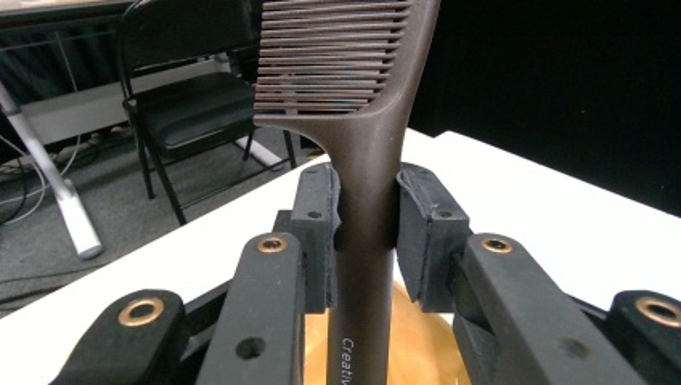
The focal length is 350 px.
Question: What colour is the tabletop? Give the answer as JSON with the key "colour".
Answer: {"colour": "white"}

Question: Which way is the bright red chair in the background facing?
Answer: The chair is black, not red.

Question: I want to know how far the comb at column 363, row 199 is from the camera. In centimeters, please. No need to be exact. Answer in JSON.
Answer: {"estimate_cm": 10}

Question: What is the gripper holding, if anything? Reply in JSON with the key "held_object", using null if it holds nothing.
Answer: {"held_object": "comb"}

